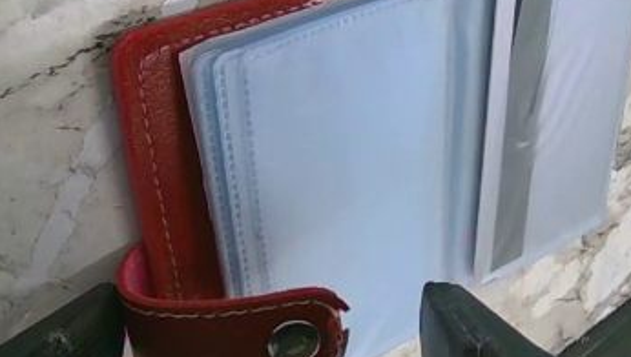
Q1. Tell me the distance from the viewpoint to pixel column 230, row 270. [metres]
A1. 0.158

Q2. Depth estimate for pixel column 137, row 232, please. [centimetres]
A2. 15.2

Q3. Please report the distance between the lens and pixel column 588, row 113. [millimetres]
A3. 219

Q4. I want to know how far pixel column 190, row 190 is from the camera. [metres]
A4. 0.149

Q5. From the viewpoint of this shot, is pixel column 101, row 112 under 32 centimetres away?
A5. Yep.

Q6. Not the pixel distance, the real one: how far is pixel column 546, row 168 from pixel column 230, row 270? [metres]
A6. 0.102

